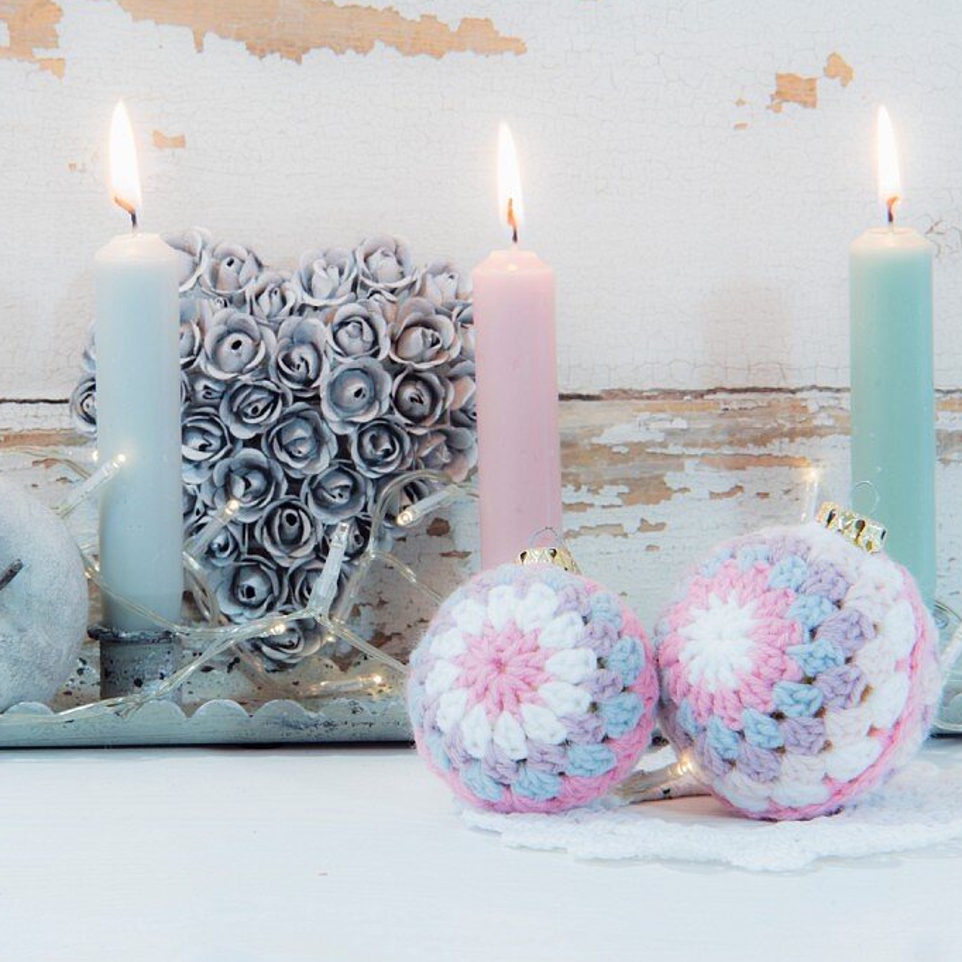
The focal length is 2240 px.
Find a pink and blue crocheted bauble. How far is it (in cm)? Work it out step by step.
Location: (796, 670)
Edge pixels: (773, 817), (820, 528)
Size in the image = √((820 - 773)² + (817 - 528)²) = 293 px
Real size ≈ 6.8 cm
Distance from the camera = focal length × real size / size in the image = 2240 × 6.8 / 293 = 52.0 cm
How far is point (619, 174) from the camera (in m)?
0.716
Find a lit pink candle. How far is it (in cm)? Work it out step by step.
Location: (514, 384)
Edge pixels: (505, 123), (518, 555)
Size in the image = √((518 - 505)² + (555 - 123)²) = 432 px
Real size ≈ 12.0 cm
Distance from the camera = focal length × real size / size in the image = 2240 × 12.0 / 432 = 62.2 cm
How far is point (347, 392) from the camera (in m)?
0.666
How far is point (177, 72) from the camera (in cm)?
71.3
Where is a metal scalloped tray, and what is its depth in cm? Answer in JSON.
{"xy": [6, 729], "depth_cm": 60.2}
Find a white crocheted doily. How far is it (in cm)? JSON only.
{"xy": [759, 841], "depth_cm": 51.5}
